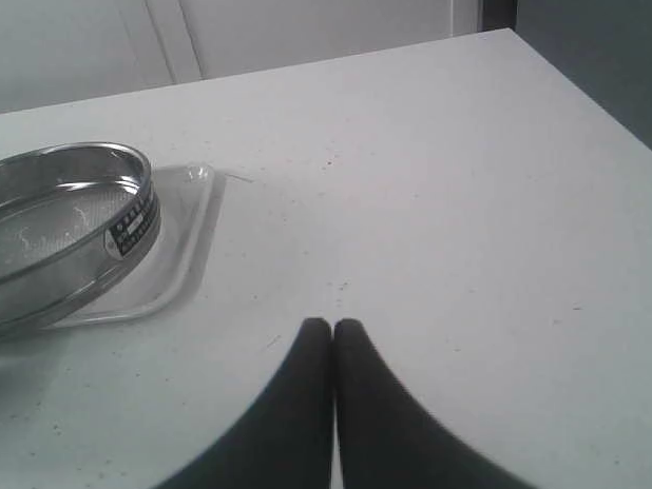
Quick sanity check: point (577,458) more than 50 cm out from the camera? Nope.
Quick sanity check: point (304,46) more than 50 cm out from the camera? Yep.
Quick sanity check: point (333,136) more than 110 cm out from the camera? Nope.
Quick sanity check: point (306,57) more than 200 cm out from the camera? Nope.
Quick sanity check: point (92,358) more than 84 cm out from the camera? Nope.
